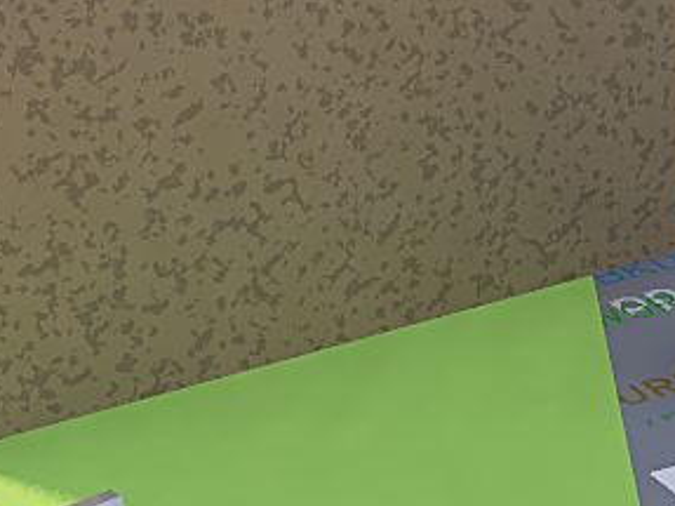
Input: Measure the spot at pixel (448, 276) to the spot at pixel (344, 281), straight line.
a. 1.9 cm
b. 6.5 cm
c. 3.5 cm
d. 12.2 cm
Output: c
Input: How much is the distance from the spot at pixel (349, 15) to the spot at pixel (615, 81)?
a. 31.1 cm
b. 9.5 cm
c. 17.2 cm
Output: b
Input: Estimate the real-world distance between the spot at pixel (372, 288) and the spot at pixel (292, 114).
a. 6.1 cm
b. 3.5 cm
Output: a
Input: i need the depth for the spot at pixel (349, 15)
a. 110.1 cm
b. 54.9 cm
c. 220.6 cm
Output: b
Input: Has the spot at pixel (615, 81) got more than 29 cm of space between it and the camera?
a. Yes
b. No
Output: a
Input: Camera distance of the spot at pixel (565, 29)?
a. 175.4 cm
b. 121.6 cm
c. 58.5 cm
d. 84.3 cm
Output: c
Input: Find the distance between the spot at pixel (448, 276) and the camera.
a. 30.2 cm
b. 226.9 cm
c. 59.1 cm
d. 115.8 cm
Output: c
